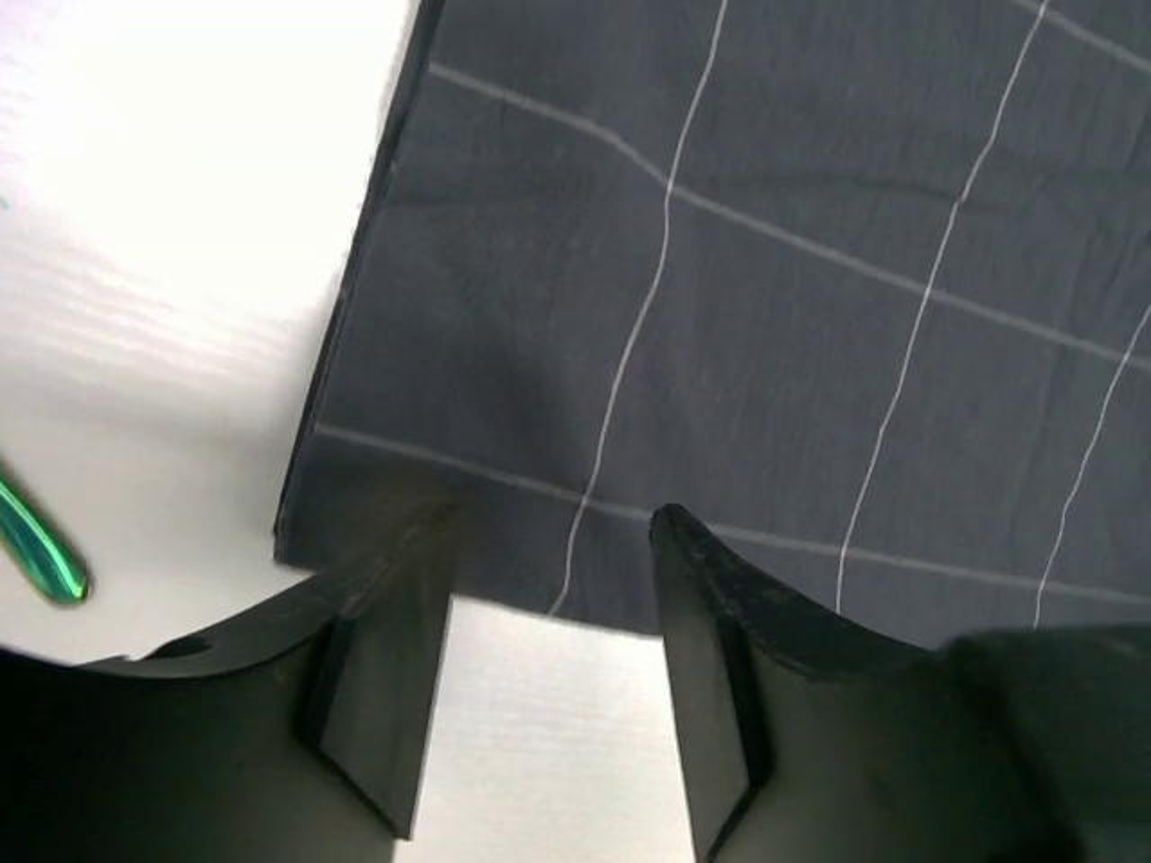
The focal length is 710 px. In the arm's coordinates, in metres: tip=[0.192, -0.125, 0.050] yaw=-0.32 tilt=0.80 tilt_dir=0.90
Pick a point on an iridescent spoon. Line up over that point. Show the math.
Iridescent spoon: pixel (54, 567)
Where the gripper would land: (511, 484)
Offset right in the picture ≈ -0.103 m
Offset up in the picture ≈ -0.012 m
Picture right, in the arm's axes = (cos(yaw), sin(yaw)) = (cos(-0.32), sin(-0.32)) = (0.949, -0.315)
Picture up, in the arm's axes = (-sin(yaw), cos(yaw)) = (0.315, 0.949)
Move = offset right × picture right + offset up × picture up = -0.103 × (0.949, -0.315) + (-0.012) × (0.315, 0.949) = (-0.102, 0.021) m
Goal = tip + move = (0.192, -0.125) + (-0.102, 0.021) = (0.090, -0.104) m
Distance to move = √((-0.102)² + 0.021²) = 0.104 m
Lined up to begin with (within 0.02 m)? 0.104 ≥ 0.02, so no
